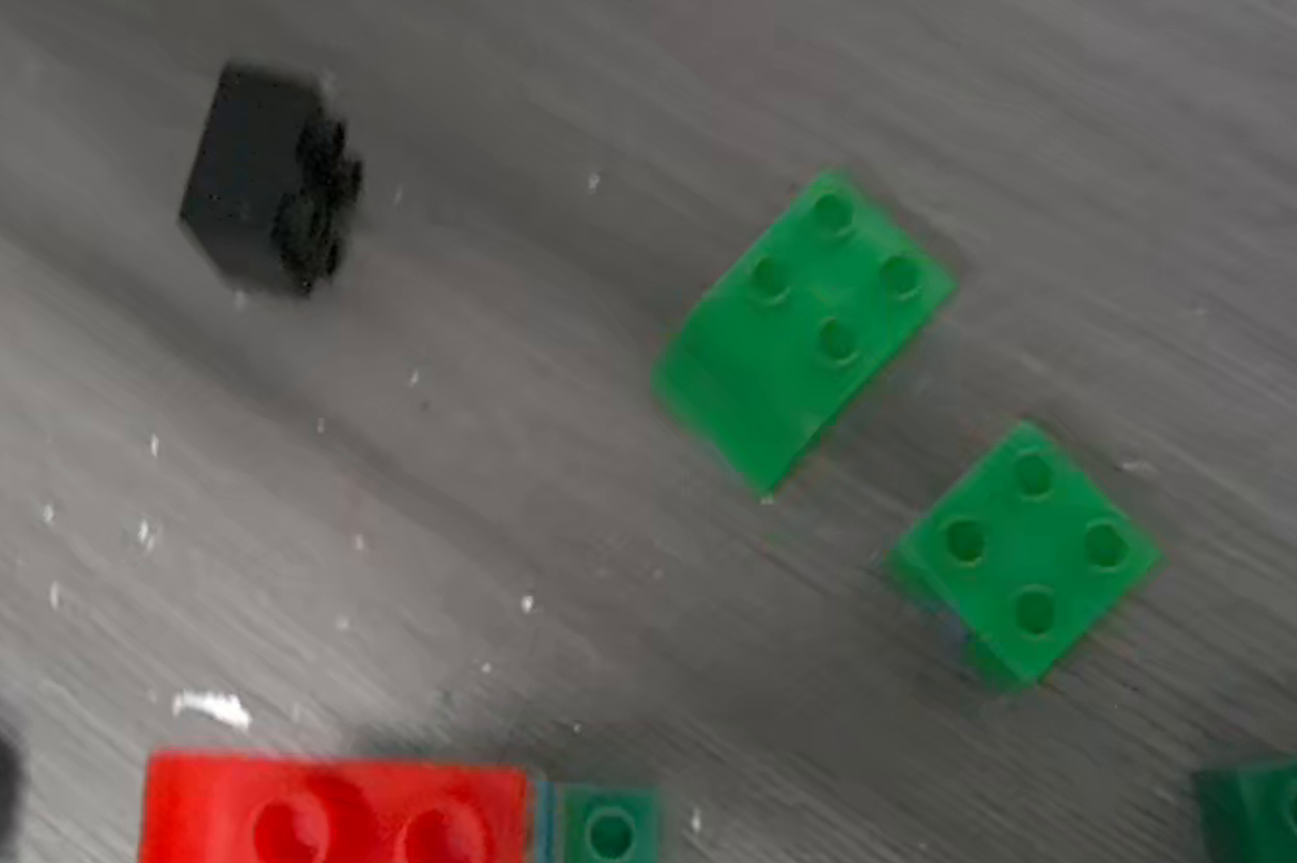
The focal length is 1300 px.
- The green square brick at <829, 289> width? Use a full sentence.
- The real-world width of the green square brick at <829, 289> is close to 0.031 m.
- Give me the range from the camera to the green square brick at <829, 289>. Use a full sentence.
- Relative to the camera, the green square brick at <829, 289> sits at a depth of 0.237 m.
